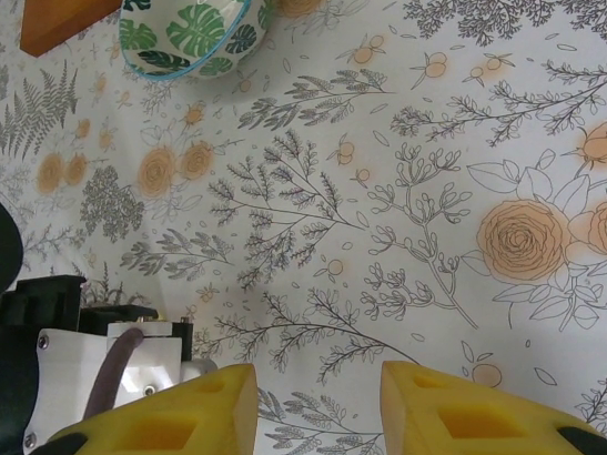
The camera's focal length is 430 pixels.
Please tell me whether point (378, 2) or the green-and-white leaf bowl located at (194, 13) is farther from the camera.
The green-and-white leaf bowl located at (194, 13)

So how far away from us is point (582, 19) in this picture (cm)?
20.3 centimeters

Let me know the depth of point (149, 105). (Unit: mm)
356 millimeters

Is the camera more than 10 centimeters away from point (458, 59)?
Yes

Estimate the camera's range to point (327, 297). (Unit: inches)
9.7 inches

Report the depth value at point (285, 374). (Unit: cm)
25.1 centimeters

